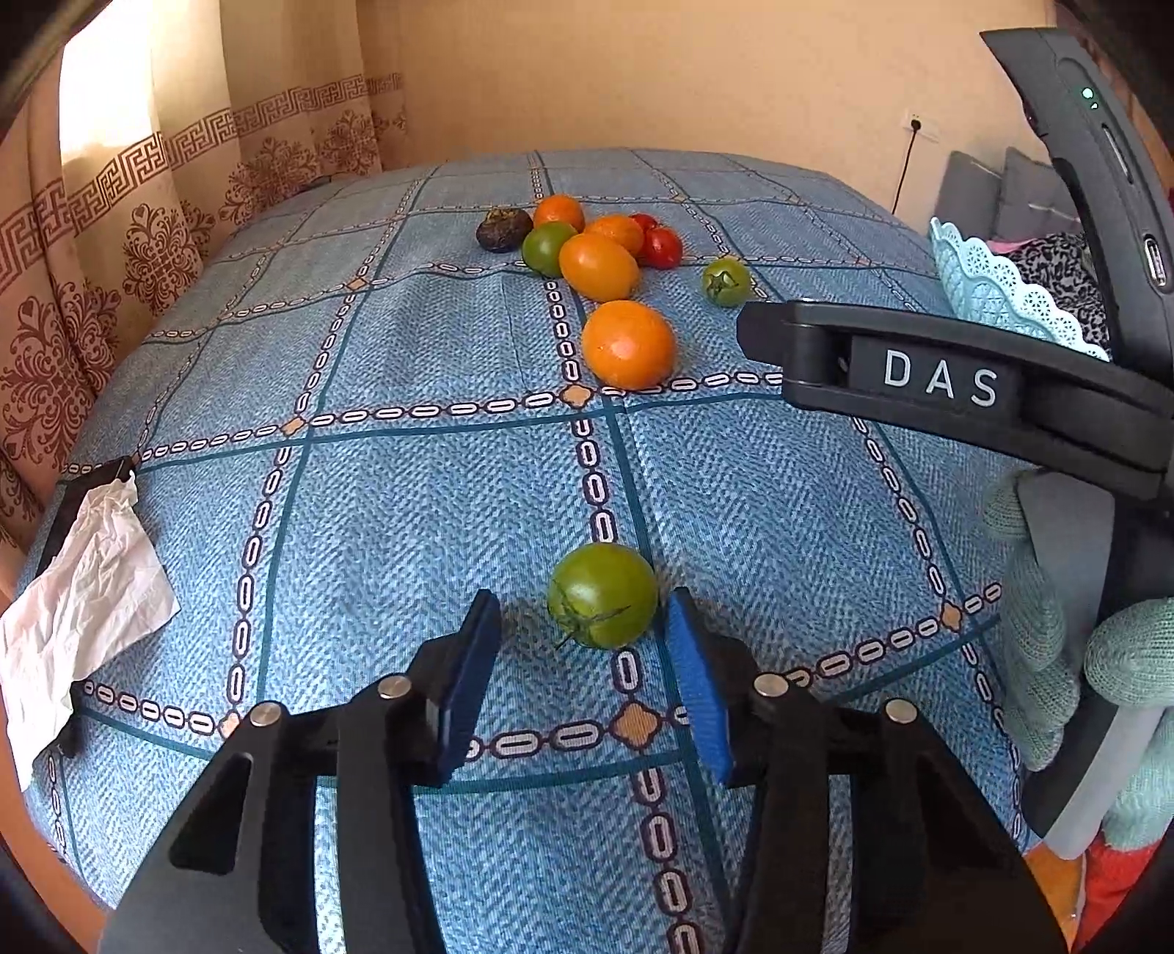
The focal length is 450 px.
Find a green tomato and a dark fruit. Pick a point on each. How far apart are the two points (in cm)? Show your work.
Green tomato: pixel (601, 597), depth ≈ 11.0 cm
Dark fruit: pixel (503, 230), depth ≈ 26.1 cm
Offset in the image plane ≈ 20.4 cm
Depth offset = 26.1 − 11.0 = 15.1 cm
Straight-line distance = √(offset in the image plane² + depth offset²) = √(20.4² + 15.1²) = 25.4 cm
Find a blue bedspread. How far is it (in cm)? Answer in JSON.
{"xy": [368, 419], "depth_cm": 17.4}
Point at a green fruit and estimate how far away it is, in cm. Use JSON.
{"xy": [540, 249], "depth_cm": 23.3}
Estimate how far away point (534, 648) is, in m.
0.123
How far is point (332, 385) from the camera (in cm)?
18.6
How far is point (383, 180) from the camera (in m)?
0.413
